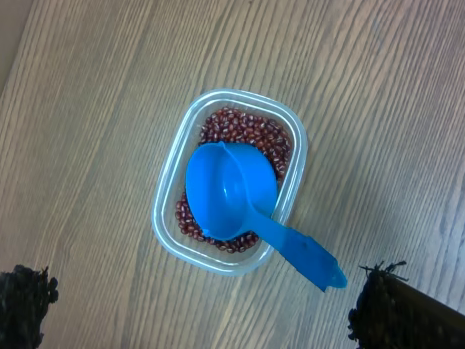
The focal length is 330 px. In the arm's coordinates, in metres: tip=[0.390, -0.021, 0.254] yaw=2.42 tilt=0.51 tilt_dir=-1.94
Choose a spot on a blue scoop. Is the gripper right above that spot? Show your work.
Blue scoop: at (231, 182)
Spot straight below the gripper: (248, 221)
Gap right in the picture ≈ -0.019 m
Gap up in the picture ≈ 0.031 m
Picture right, in the arm's axes = (cos(yaw), sin(yaw)) = (cos(2.42), sin(2.42)) = (-0.751, 0.661)
Picture up, in the arm's axes = (-sin(yaw), cos(yaw)) = (-0.661, -0.751)
Move = gap right * picture right + gap up * picture up = -0.019 * (-0.751, 0.661) + 0.031 * (-0.661, -0.751) = (-0.006, -0.036) m
Target = tip + move = (0.390, -0.021) + (-0.006, -0.036) = (0.384, -0.057) m
Length of the move = sqrt((-0.006)^2 + (-0.036)^2) = 0.036 m
Lined up (within 0.02 m)? 0.036 >= 0.02, so no
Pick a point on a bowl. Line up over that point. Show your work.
Bowl: at (202, 254)
Spot straight below the gripper: (248, 221)
Gap right in the picture ≈ -0.044 m
Gap up in the picture ≈ -0.035 m
Picture right, in the arm's axes = (cos(yaw), sin(yaw)) = (cos(2.42), sin(2.42)) = (-0.751, 0.661)
Picture up, in the arm's axes = (-sin(yaw), cos(yaw)) = (-0.661, -0.751)
Move = gap right * picture right + gap up * picture up = -0.044 * (-0.751, 0.661) + (-0.035) * (-0.661, -0.751) = (0.056, -0.003) m
Target = tip + move = (0.390, -0.021) + (0.056, -0.003) = (0.446, -0.024) m
Length of the move = sqrt(0.056^2 + (-0.003)^2) = 0.056 m
Lined up to begin with (within 0.02 m)? 0.056 >= 0.02, so no
